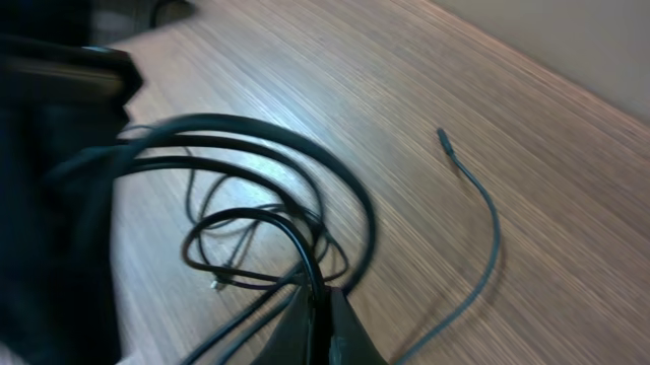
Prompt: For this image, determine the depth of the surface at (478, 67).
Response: 13.9 inches.

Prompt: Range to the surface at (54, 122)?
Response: 3.7 inches.

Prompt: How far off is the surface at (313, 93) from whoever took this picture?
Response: 14.5 inches.

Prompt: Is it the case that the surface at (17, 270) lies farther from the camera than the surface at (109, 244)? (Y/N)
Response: N.

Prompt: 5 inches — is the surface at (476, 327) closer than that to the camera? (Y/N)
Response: N.

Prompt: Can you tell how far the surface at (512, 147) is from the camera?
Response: 12.1 inches.

